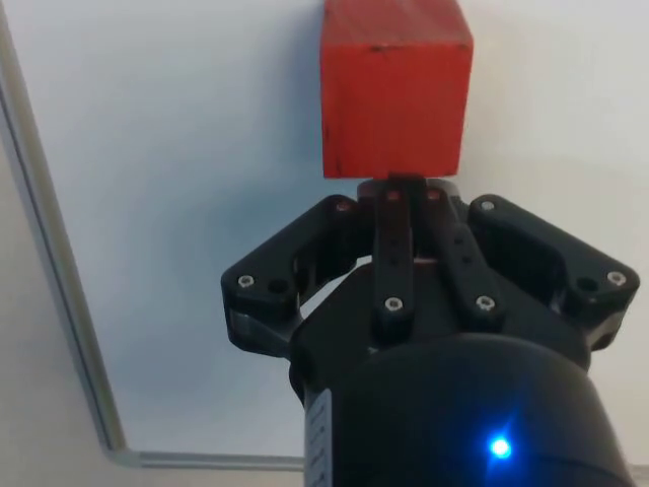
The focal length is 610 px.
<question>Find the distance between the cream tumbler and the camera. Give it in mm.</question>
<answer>I can't spot any cream tumbler.</answer>
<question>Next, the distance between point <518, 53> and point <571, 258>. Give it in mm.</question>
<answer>123 millimetres.</answer>
